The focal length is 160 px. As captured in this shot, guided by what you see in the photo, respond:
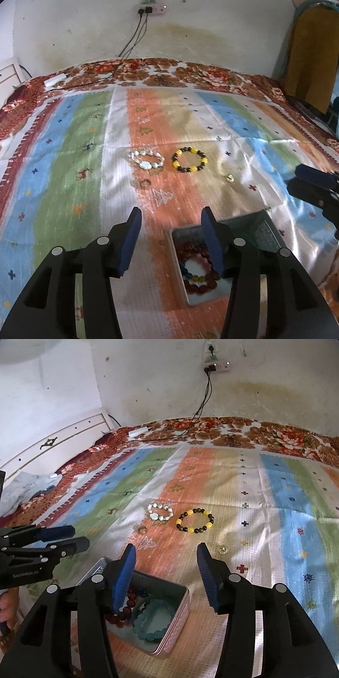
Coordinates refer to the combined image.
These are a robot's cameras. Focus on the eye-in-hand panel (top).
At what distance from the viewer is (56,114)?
450 mm

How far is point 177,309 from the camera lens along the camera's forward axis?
144 mm

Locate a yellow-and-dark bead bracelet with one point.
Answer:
(189, 159)

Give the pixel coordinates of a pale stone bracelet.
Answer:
[146, 159]

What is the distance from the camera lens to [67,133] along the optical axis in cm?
37.3

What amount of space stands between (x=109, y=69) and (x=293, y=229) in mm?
1072

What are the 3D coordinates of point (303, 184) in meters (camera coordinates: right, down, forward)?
(0.121, 0.013, 0.108)

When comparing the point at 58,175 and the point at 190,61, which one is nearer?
the point at 58,175

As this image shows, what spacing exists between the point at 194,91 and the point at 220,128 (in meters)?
0.341

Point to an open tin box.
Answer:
(177, 263)

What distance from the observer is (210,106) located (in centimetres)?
58.8

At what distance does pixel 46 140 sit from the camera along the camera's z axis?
13.59 inches

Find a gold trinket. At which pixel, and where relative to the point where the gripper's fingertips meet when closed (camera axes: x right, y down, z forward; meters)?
[229, 178], offset (0.128, -0.019, 0.195)

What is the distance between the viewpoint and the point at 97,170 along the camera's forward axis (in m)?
0.295

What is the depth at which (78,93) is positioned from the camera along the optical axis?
0.580m

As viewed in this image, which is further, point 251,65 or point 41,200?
point 251,65

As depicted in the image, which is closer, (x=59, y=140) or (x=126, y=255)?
(x=126, y=255)

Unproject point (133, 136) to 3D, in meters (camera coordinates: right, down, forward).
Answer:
(-0.089, -0.084, 0.392)

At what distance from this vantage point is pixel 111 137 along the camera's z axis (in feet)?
1.240

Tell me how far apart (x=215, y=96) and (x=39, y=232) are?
82.2 centimetres

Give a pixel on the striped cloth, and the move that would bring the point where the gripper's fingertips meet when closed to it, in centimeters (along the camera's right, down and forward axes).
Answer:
(63,156), offset (-24.4, -6.7, 18.1)

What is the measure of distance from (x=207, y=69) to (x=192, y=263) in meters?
1.073

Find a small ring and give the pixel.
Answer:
[145,183]
